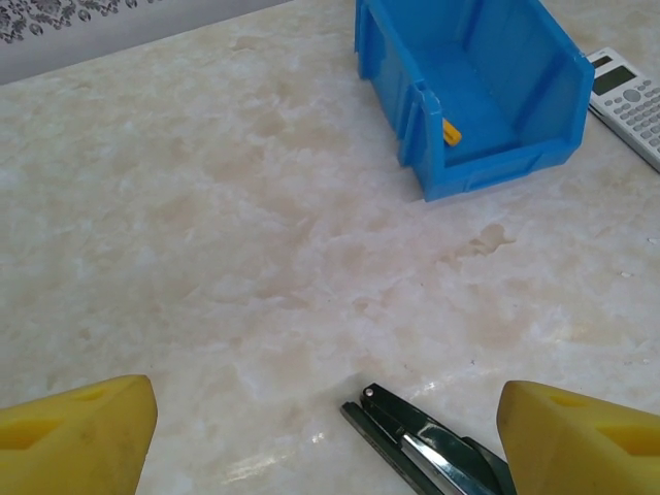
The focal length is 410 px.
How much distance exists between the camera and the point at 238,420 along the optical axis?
349 millimetres

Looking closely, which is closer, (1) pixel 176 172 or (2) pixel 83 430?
(2) pixel 83 430

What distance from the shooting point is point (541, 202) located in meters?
0.421

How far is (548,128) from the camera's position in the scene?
1.332 feet

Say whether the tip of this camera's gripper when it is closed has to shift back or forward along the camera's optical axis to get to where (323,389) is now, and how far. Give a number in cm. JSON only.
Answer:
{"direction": "forward", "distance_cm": 26.3}

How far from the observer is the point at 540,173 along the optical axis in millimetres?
435

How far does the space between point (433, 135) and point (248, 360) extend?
0.256m

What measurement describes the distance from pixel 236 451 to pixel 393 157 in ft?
1.088

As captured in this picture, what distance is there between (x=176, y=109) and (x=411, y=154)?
290 mm

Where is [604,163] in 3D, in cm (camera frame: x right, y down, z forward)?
(30.7, -9.5, 43.7)

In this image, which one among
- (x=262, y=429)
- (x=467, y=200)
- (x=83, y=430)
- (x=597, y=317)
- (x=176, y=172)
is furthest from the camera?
(x=176, y=172)

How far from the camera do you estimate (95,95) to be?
50.9cm

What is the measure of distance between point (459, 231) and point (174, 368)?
0.305 m

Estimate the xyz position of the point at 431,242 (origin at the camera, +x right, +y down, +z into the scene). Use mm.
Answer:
(109, -8, 408)

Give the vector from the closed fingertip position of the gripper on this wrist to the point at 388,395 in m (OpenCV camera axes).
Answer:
(0.052, 0.083, 0.235)

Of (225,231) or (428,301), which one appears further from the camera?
(225,231)

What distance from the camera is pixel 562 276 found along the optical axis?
0.388 m

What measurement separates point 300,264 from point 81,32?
43.2cm

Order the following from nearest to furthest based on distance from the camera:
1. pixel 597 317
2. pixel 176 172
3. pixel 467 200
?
1. pixel 597 317
2. pixel 467 200
3. pixel 176 172

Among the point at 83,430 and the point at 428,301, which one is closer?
the point at 83,430

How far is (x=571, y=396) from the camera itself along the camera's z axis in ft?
0.268

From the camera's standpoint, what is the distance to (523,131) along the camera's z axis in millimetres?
442

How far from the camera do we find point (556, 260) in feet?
1.295

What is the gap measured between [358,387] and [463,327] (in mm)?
111

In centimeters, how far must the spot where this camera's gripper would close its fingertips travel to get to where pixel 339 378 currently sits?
27.7

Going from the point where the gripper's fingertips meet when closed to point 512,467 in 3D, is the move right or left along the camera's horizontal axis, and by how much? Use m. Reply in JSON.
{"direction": "right", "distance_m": 0.041}

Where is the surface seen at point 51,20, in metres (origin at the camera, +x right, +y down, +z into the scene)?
(-0.336, -0.285, 0.496)
